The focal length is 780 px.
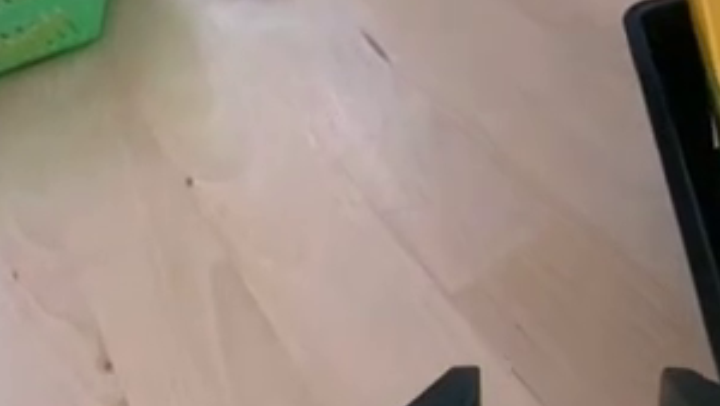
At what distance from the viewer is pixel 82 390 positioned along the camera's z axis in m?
0.257

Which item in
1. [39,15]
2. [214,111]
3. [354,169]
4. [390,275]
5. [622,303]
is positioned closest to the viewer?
[622,303]

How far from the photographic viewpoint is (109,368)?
0.259 meters

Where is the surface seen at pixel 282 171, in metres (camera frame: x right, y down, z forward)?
(-0.026, -0.011, 0.289)

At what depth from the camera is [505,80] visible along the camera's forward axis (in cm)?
27.6

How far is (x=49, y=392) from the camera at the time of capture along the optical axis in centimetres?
26.2

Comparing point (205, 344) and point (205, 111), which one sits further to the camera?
point (205, 111)

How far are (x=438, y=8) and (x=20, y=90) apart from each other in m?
0.201

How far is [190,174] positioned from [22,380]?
0.090 metres

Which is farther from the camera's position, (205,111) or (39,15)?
(39,15)

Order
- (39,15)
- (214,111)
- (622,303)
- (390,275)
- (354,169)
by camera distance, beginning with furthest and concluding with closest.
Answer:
(39,15) > (214,111) > (354,169) > (390,275) > (622,303)

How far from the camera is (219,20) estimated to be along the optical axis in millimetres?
373

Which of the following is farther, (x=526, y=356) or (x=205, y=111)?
(x=205, y=111)

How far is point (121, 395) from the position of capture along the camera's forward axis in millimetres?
249

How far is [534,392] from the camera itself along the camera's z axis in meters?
0.194

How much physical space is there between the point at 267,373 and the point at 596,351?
96 millimetres

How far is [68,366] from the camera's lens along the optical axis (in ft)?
0.875

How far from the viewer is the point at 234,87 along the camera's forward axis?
1.093 ft

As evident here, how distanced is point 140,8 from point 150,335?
200 millimetres

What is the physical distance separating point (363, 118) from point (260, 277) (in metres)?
0.071

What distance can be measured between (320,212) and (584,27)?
0.116 meters

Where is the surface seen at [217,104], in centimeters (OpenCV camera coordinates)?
(-5.4, -3.8, 33.0)

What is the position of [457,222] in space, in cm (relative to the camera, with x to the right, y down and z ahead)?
(3.1, 0.6, 24.2)
